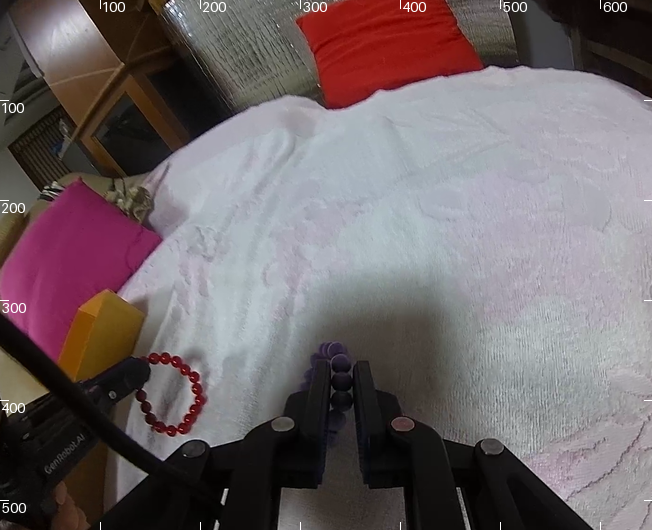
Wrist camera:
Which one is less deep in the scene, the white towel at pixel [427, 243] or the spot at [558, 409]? the spot at [558, 409]
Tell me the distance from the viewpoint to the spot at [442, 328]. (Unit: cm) ~14.2 centimeters
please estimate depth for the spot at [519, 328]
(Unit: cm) ~12.0 centimeters
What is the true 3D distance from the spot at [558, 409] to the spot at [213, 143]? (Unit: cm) ~67.7 centimeters
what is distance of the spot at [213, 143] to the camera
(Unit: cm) ~56.2 centimeters
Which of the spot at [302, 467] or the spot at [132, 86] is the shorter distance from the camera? the spot at [302, 467]
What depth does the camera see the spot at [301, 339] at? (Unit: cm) ~18.3 centimeters
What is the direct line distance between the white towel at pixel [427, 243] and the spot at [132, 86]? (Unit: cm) ~97.8 centimeters
